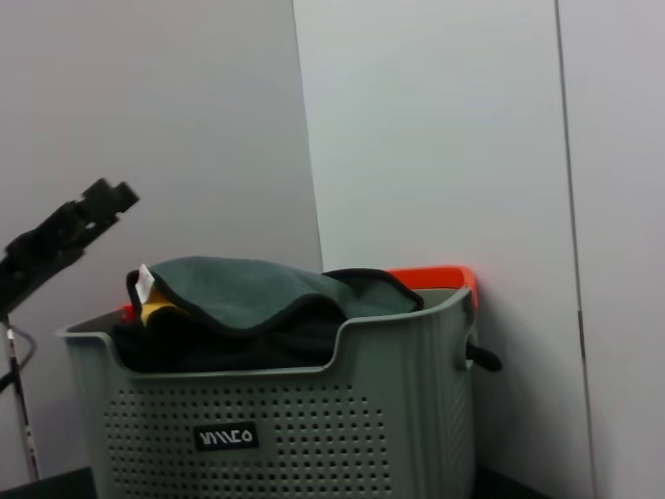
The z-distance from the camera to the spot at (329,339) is 491 mm.
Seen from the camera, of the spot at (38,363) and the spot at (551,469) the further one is the spot at (38,363).
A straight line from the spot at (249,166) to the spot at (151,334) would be 342 mm long.
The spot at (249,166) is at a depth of 823 mm.
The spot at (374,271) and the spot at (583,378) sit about 237 mm from each other.
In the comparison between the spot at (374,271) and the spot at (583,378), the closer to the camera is the spot at (583,378).
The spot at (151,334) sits 536 mm from the camera.
